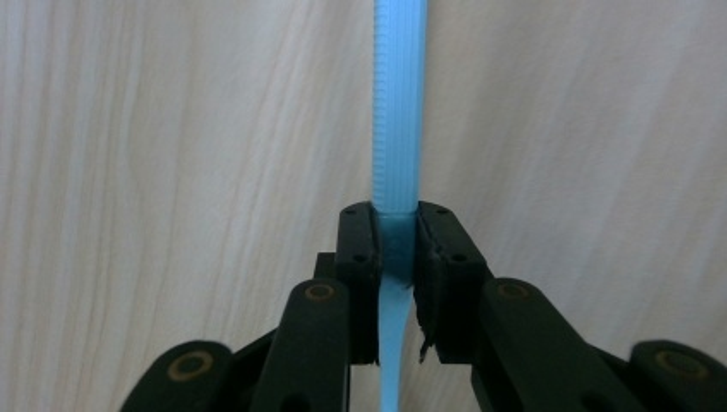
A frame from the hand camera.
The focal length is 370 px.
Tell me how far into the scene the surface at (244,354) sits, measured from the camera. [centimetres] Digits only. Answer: 6.1
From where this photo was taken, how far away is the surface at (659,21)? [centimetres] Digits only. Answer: 11.1
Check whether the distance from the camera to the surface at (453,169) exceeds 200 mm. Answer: no
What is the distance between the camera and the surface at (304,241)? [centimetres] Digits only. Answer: 12.9
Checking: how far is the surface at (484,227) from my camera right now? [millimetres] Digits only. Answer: 127
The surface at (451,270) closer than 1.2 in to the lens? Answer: no
